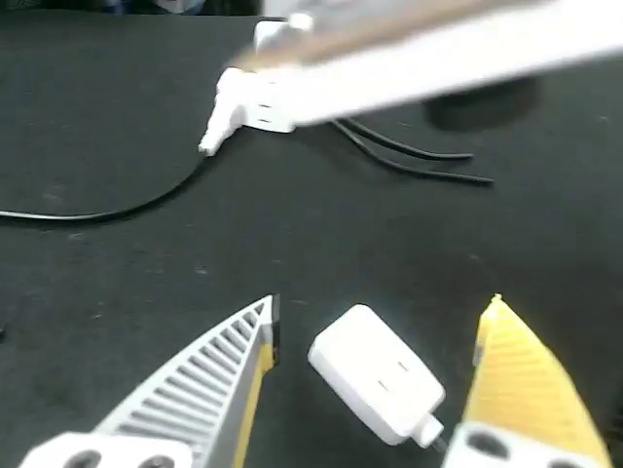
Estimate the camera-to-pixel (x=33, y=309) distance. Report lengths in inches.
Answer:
around 7.3 inches
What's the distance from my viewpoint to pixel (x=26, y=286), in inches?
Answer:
around 7.5 inches
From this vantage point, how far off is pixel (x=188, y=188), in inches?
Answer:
around 9.4 inches
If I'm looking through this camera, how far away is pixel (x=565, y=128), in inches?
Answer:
around 12.9 inches
